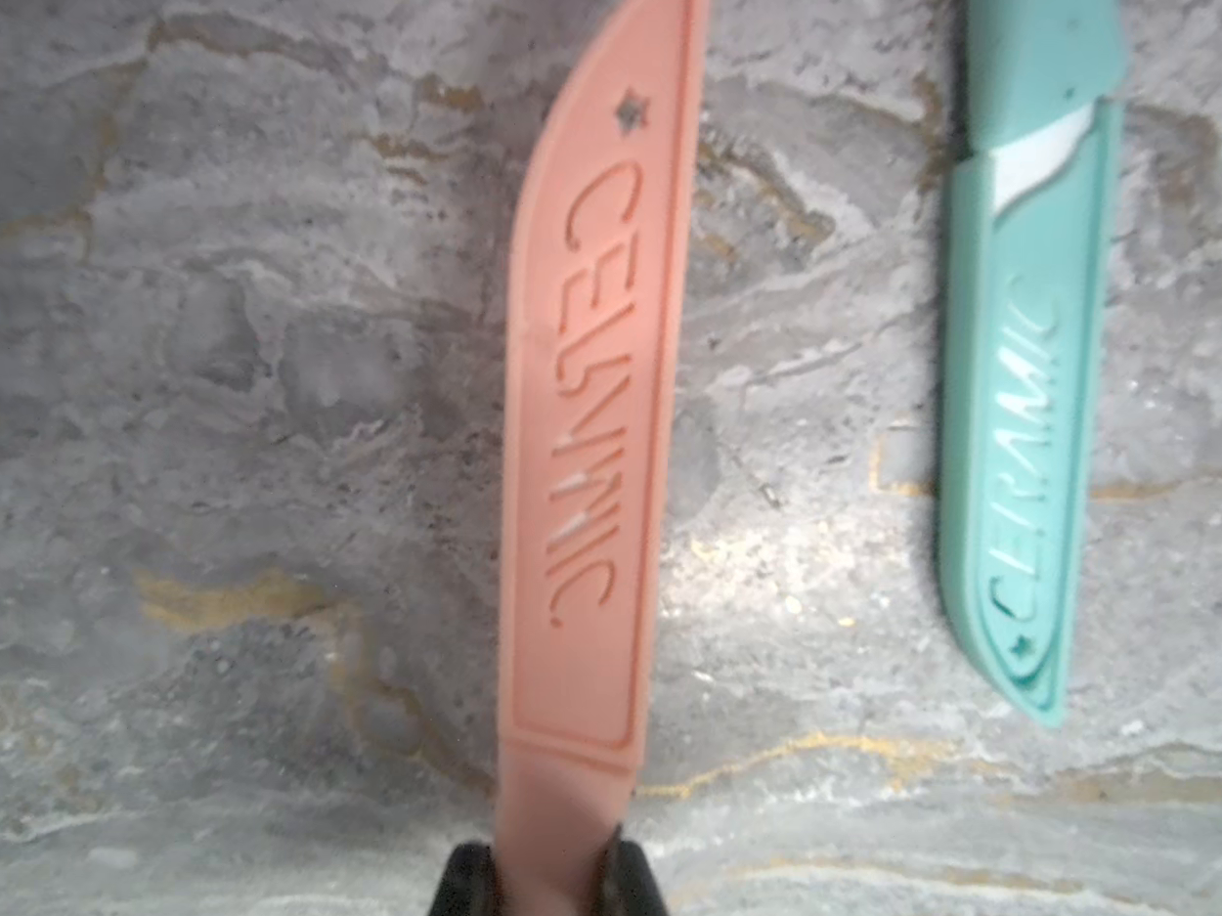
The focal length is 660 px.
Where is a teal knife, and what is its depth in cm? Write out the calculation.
Location: (1031, 187)
Endpoints: (946, 330), (1100, 342)
Size in the image = sqrt((1100 - 946)^2 + (342 - 330)^2) = 154 px
True size ≈ 2.0 cm
Depth = focal length * true size / size in the image = 660 * 2.0 / 154 = 8.6 cm
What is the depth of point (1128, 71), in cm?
8.7
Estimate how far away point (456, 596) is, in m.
0.101
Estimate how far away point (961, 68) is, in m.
0.086
